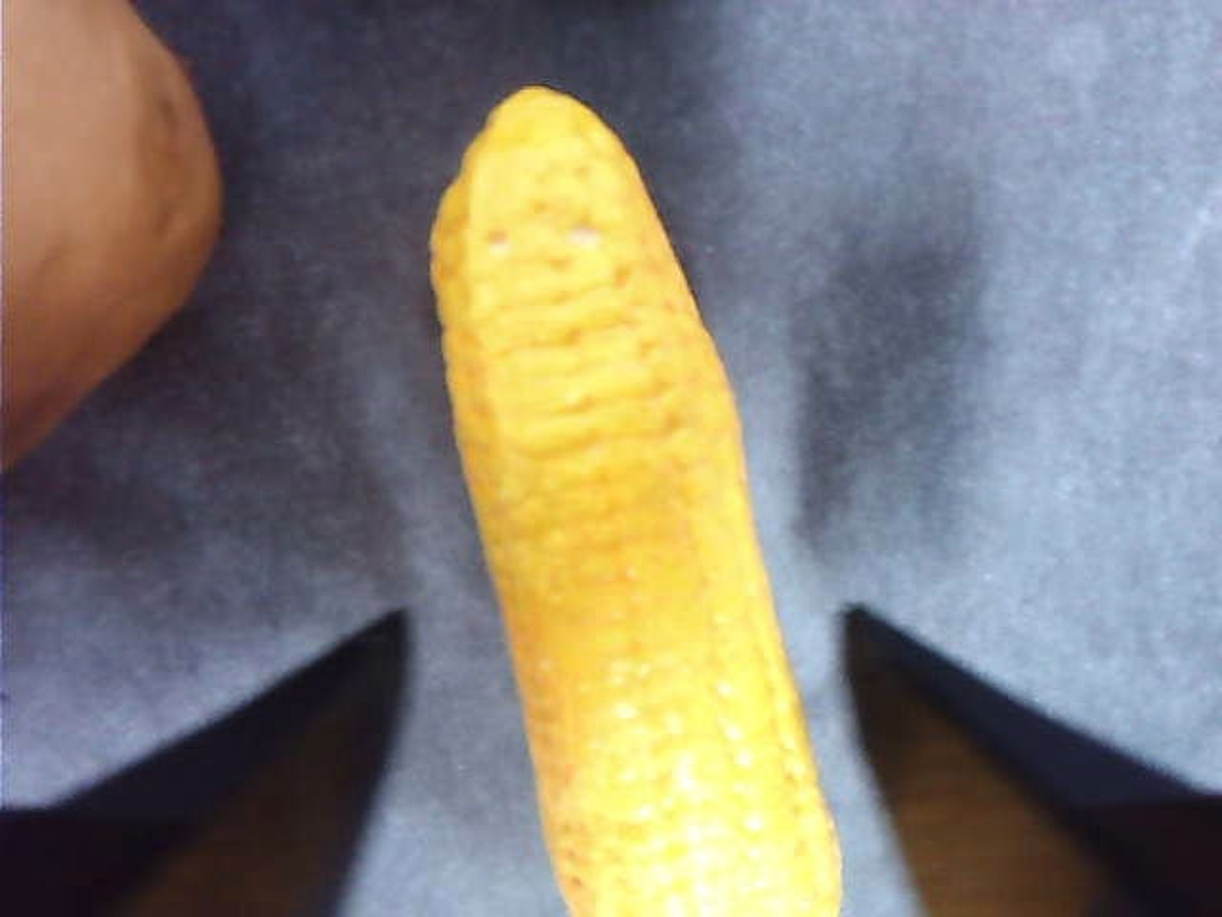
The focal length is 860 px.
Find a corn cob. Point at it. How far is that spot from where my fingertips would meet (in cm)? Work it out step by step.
Where the fingertips would meet: pixel (625, 635), depth ≈ 13.3 cm
Corn cob: pixel (621, 574), depth ≈ 10.8 cm
Forward = object depth - fingertip depth = 10.8 - 13.3 = -2.5 cm
Right of the fingertips ≈ 0.0 cm
Down from the fingertips ≈ -1.3 cm
Distance = sqrt(forward^2 + right^2 + down^2) = sqrt((-2.5)^2 + 0.0^2 + (-1.3)^2) = 2.8 cm
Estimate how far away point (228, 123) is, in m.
0.127
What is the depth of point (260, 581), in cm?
13.9
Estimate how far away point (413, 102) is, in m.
0.130
